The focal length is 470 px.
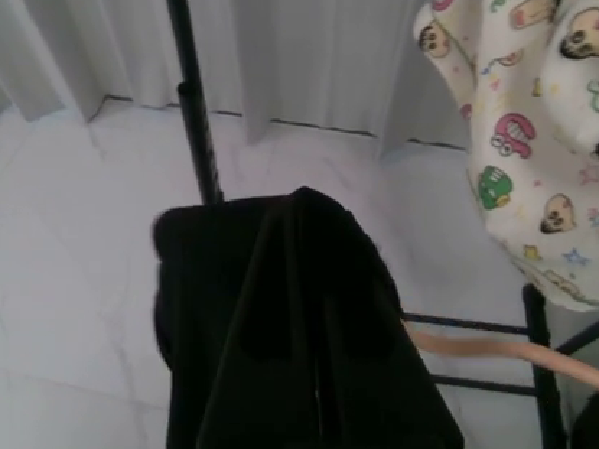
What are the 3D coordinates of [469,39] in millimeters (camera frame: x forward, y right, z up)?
(627, 220, 241)

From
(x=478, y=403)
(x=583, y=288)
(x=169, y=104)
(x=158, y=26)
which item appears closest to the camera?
(x=583, y=288)

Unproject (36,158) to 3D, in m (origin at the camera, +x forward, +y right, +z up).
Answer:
(1.383, -0.818, 0.207)

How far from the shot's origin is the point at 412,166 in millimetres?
1444

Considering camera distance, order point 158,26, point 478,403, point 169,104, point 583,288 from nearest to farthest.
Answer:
point 583,288 → point 478,403 → point 158,26 → point 169,104

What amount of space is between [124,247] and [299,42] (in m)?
0.734

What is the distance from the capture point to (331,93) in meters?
1.393

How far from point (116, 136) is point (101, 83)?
18.7 centimetres

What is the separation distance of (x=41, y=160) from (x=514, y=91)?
1332 mm

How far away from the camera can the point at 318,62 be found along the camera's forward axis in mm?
1311

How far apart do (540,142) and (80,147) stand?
129.8cm

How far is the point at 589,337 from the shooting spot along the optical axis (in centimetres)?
95.0

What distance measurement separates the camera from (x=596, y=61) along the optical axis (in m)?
0.453

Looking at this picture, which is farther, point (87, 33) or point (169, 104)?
point (169, 104)

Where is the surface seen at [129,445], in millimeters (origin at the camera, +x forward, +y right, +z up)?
(996, -376, -487)

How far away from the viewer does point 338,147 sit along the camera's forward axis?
146.8cm

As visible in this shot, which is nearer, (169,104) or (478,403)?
(478,403)

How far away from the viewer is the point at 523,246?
562 mm

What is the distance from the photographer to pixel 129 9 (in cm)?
124.7

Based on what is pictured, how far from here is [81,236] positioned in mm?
1257

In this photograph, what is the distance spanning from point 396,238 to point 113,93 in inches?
40.13

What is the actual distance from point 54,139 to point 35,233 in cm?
34.6

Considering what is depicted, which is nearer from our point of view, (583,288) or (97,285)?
(583,288)
